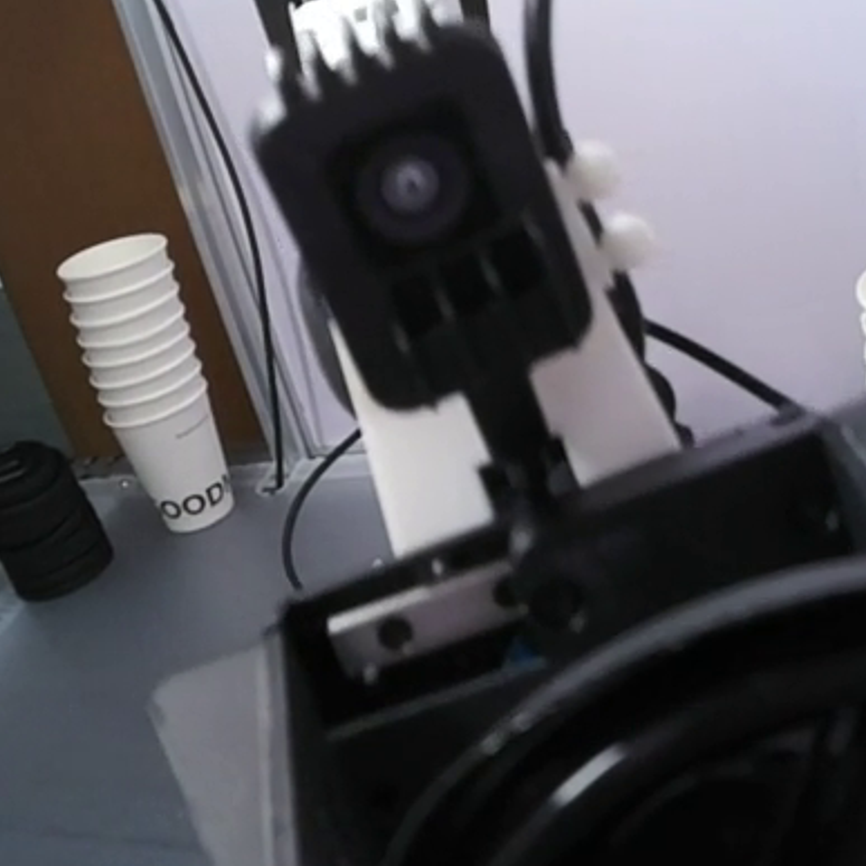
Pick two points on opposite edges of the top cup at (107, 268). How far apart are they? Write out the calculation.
Real span ~ 8.3 cm
Endpoints: (65, 283), (167, 249)
Apparent span = sqrt((167 - 65)**2 + (283 - 249)**2) = 108 px
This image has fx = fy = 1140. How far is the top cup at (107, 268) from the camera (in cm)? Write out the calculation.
Distance = focal length * real span / apparent span = 1140 * 8.3 / 108 = 87.6 cm
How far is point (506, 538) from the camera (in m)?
0.19
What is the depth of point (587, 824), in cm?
8.3
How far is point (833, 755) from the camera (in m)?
0.08
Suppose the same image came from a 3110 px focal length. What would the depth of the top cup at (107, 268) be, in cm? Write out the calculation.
Distance = focal length * real span / apparent span = 3110 * 8.3 / 108 = 239.0 cm
